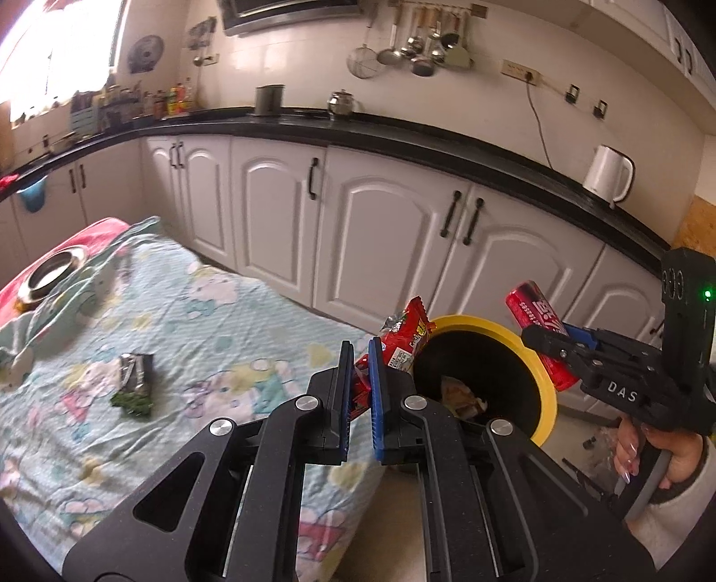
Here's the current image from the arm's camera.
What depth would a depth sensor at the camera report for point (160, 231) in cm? 47.0cm
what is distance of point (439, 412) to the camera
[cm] 7.5cm
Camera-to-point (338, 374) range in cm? 9.6cm
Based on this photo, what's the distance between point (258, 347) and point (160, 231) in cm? 40.0cm
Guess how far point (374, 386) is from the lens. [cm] 9.1cm
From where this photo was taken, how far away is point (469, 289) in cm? 73.2cm
